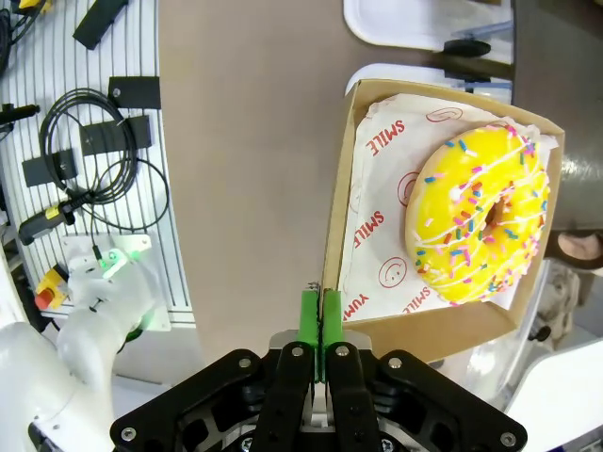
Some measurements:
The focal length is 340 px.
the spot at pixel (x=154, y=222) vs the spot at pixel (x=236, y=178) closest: spot at pixel (x=236, y=178)
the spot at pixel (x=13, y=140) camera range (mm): 538
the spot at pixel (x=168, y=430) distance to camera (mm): 73
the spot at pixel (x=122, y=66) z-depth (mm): 508
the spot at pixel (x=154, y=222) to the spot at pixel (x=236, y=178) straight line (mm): 269
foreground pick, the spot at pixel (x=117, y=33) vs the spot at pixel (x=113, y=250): spot at pixel (x=117, y=33)
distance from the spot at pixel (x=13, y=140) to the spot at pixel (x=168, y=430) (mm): 800
